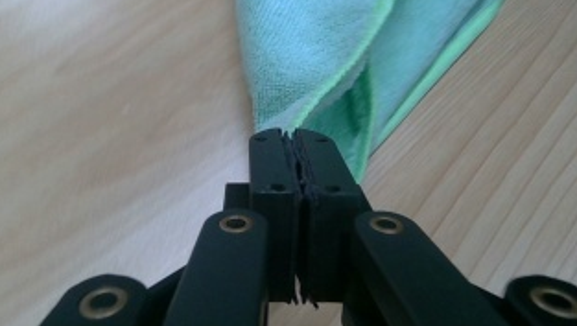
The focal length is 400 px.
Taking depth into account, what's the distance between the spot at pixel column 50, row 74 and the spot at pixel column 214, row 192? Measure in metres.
0.094
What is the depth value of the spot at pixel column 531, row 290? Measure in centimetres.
6.5
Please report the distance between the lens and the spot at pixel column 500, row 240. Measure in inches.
6.7
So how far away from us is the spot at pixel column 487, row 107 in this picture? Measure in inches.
7.8
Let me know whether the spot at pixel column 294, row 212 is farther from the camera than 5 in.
no
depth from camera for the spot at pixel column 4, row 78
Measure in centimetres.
17.0
